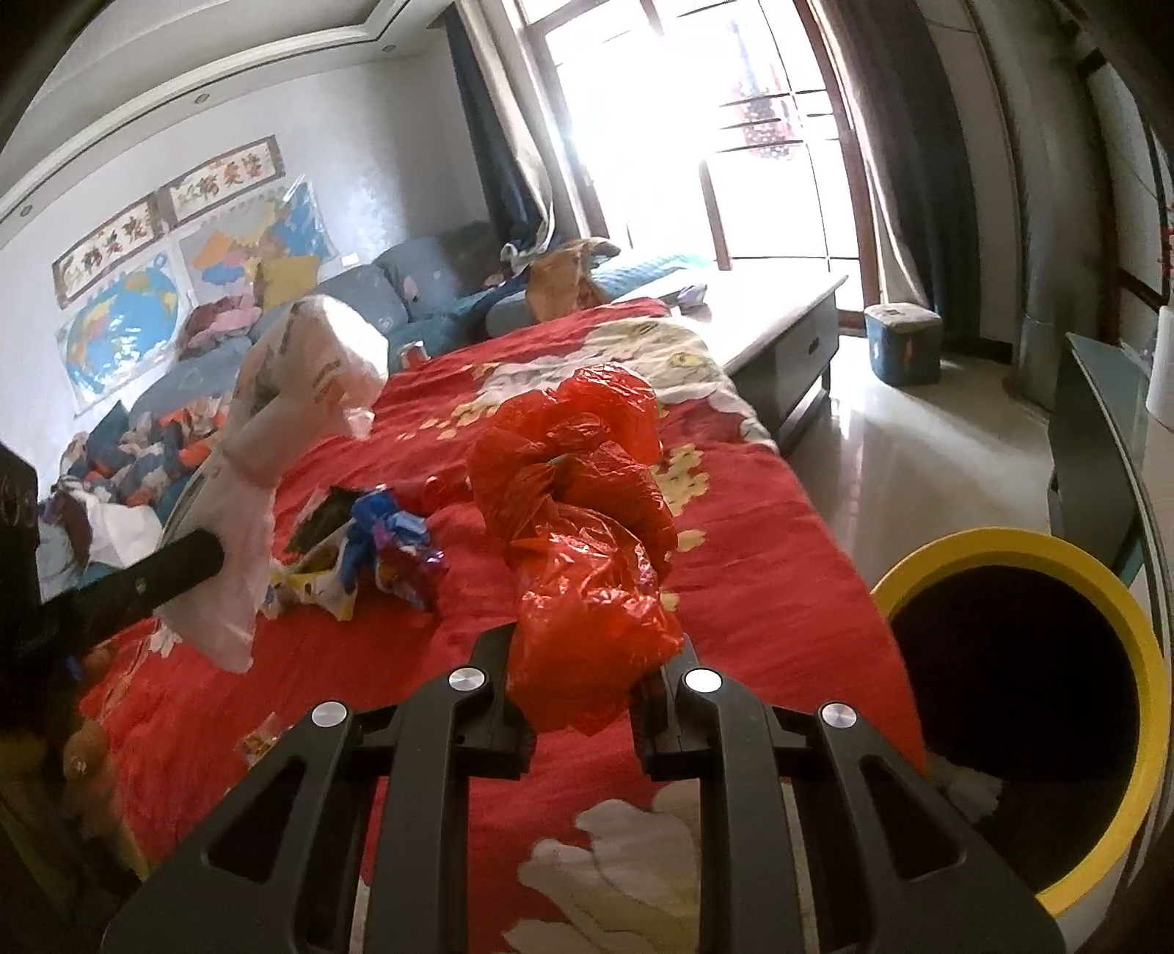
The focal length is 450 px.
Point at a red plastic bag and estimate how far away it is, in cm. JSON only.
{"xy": [564, 488], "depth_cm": 12.6}
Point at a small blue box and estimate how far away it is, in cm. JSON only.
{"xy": [902, 332], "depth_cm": 119.5}
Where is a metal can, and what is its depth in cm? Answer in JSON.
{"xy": [413, 352], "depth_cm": 88.5}
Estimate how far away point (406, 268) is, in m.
2.49
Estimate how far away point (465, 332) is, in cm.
213.7
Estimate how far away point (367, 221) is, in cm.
247.1
